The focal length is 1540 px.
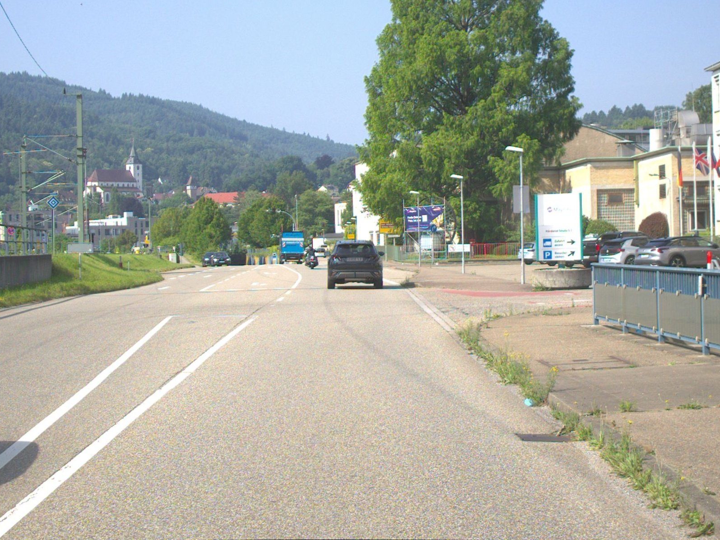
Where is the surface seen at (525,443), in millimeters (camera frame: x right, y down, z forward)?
(1327, 1380, 12382)

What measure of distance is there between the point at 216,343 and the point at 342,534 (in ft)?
52.6

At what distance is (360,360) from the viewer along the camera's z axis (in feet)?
68.7

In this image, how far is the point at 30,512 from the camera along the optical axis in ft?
29.5

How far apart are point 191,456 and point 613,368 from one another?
778cm

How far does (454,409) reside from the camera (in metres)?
14.9

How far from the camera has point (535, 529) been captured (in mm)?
8696

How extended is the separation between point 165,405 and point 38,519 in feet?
20.5

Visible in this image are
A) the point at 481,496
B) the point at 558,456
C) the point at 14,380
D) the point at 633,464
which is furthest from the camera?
the point at 14,380

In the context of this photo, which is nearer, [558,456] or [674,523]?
[674,523]

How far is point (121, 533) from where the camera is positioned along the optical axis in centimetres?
842

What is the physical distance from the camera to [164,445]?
1206 centimetres

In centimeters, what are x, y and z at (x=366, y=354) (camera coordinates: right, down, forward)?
(9, 121, 2231)

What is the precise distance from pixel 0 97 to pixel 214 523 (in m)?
40.5

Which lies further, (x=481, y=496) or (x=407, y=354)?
(x=407, y=354)

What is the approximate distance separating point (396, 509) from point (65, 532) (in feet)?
6.58

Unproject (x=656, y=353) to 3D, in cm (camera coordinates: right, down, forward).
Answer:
(382, 106, 1994)

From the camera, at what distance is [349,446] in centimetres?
1206

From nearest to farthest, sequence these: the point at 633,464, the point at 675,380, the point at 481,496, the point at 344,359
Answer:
1. the point at 481,496
2. the point at 633,464
3. the point at 675,380
4. the point at 344,359

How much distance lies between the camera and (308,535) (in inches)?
327

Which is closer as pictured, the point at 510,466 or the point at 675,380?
the point at 510,466

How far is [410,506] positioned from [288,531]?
1.09 meters

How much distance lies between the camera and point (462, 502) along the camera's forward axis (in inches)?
376
